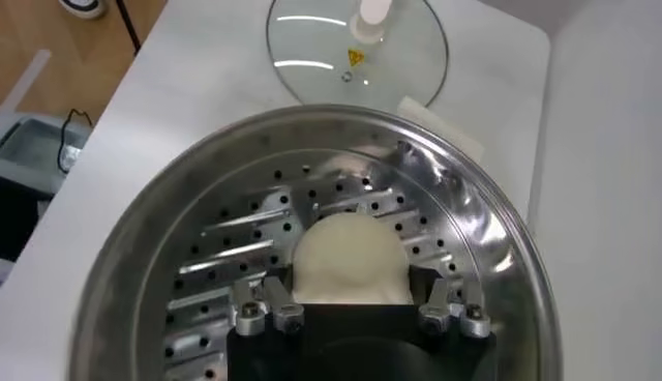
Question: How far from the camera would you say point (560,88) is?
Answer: Somewhere near 20.8in.

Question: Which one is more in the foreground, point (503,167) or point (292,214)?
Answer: Point (292,214) is nearer the lens.

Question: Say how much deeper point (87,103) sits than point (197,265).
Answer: Approximately 36.2in.

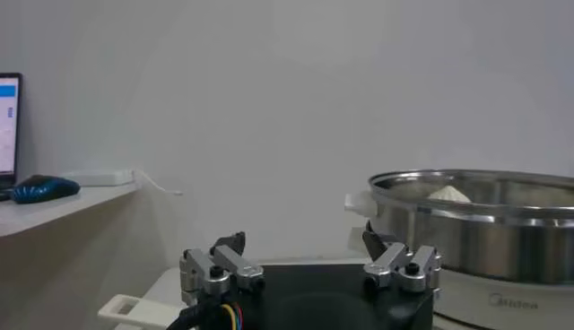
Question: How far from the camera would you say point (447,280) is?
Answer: Somewhere near 11.9in.

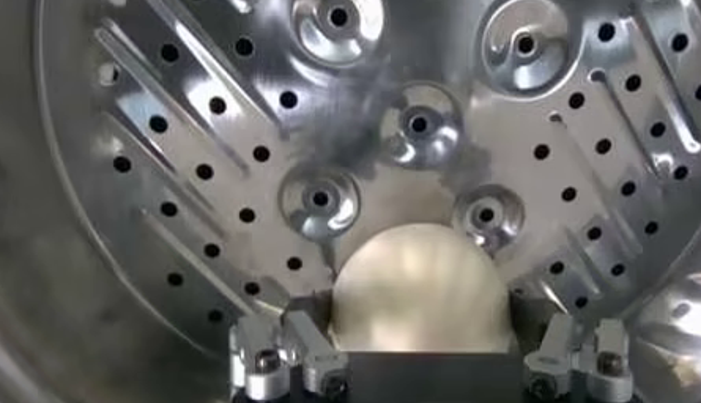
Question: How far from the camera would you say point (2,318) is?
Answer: Somewhere near 6.6in.

